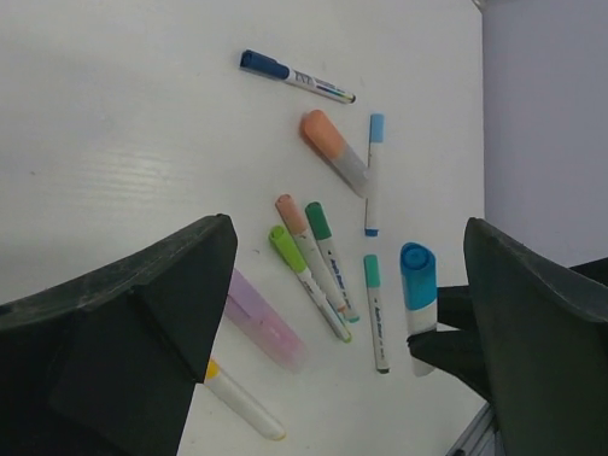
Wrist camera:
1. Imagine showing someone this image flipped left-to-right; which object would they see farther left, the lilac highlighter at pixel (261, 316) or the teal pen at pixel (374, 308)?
The teal pen.
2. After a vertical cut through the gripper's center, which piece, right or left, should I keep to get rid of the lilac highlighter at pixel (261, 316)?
Right.
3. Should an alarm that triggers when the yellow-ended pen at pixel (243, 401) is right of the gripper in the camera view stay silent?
Yes.
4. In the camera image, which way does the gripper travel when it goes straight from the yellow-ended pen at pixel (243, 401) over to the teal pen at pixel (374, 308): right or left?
Right.
